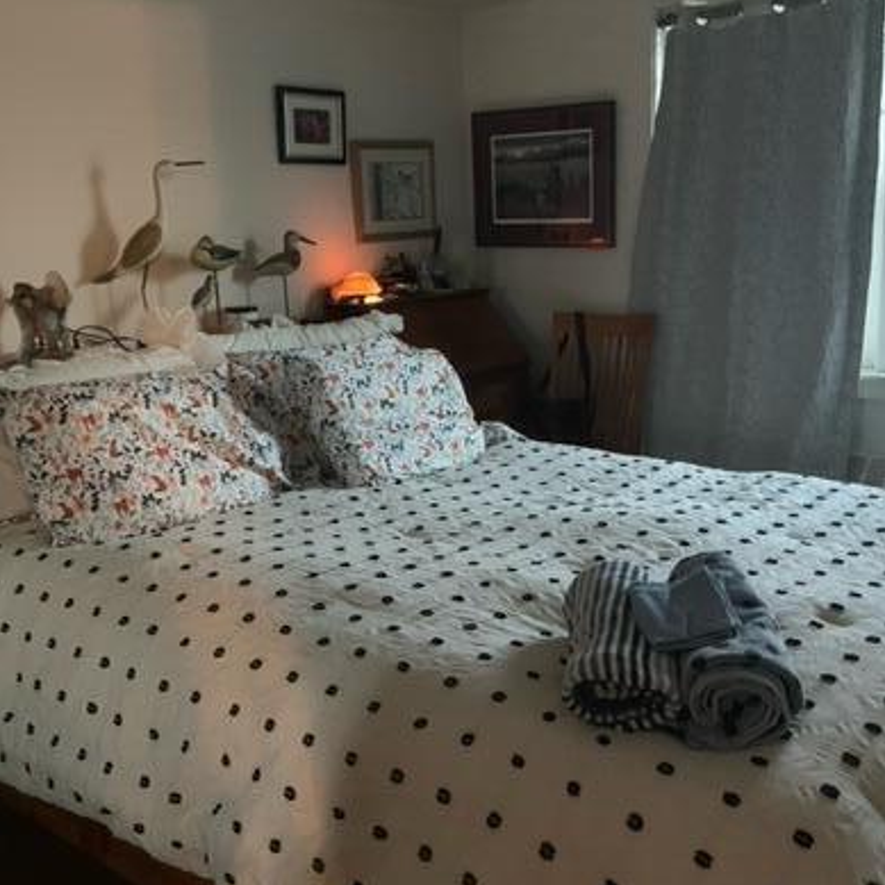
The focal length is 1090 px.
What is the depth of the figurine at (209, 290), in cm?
327.2
